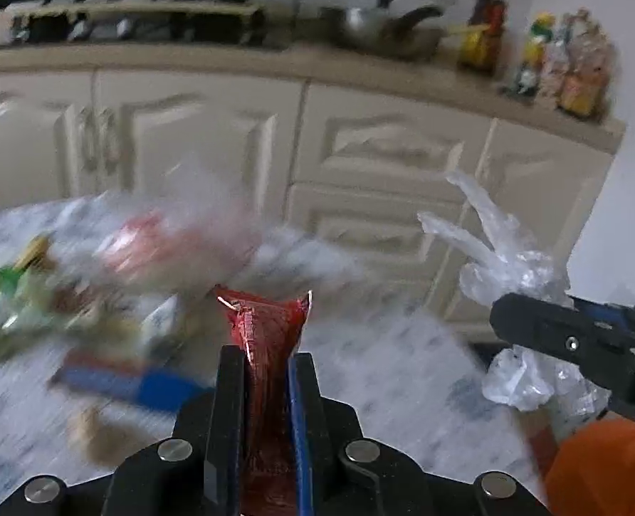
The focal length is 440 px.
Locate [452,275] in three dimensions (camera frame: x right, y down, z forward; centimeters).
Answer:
(36.5, 4.8, 116.4)

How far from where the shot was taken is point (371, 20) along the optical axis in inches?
36.71

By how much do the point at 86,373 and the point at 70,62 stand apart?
2.461 ft

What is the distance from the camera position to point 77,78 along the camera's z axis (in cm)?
75.4

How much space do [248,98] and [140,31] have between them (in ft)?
0.986

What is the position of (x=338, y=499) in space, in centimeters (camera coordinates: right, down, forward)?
(0.5, 4.2, 6.9)

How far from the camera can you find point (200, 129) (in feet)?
2.825

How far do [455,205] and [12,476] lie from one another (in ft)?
3.328

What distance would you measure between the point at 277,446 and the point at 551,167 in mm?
1104

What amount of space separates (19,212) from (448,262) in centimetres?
99.6

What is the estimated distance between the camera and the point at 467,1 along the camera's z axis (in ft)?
4.031

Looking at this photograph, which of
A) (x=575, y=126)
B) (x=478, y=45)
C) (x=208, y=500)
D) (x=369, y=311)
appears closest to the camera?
(x=208, y=500)

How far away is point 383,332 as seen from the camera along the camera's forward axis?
35.3cm

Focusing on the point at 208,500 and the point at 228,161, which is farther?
the point at 228,161

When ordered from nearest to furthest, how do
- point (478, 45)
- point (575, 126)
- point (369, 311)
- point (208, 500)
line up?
point (208, 500), point (369, 311), point (575, 126), point (478, 45)

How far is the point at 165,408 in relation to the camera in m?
0.248

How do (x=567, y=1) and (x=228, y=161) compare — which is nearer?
(x=228, y=161)

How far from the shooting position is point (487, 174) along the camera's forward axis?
989mm

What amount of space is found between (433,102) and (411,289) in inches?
19.94

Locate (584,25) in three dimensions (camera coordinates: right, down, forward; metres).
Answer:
(0.732, -0.606, 0.912)

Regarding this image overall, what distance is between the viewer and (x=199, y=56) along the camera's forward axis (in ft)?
2.528

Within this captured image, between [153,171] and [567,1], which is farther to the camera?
[567,1]

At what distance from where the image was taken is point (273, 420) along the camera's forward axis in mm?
104
